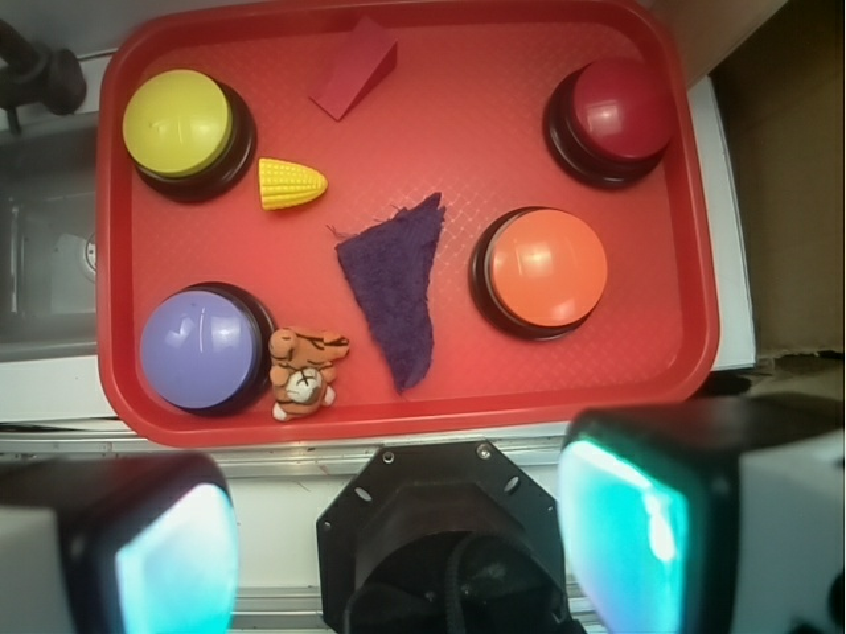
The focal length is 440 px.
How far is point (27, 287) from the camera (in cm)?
29.3
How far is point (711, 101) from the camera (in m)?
0.300
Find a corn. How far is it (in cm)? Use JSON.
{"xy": [291, 184], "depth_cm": 26.7}
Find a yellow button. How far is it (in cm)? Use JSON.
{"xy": [185, 126], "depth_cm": 25.8}
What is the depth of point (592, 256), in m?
0.261
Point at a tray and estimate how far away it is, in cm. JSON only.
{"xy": [688, 330], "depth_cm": 29.3}
